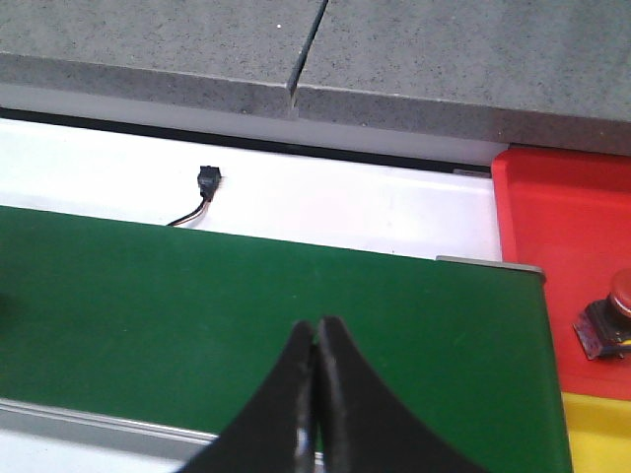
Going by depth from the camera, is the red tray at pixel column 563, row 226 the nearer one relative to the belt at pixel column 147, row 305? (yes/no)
No
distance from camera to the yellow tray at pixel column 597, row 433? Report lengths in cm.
34.6 cm
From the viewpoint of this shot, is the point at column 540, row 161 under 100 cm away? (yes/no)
Yes
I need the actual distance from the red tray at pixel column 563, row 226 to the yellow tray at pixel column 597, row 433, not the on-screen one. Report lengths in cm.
19.9 cm
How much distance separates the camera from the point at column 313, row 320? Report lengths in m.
0.332 m
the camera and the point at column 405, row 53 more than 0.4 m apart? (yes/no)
Yes
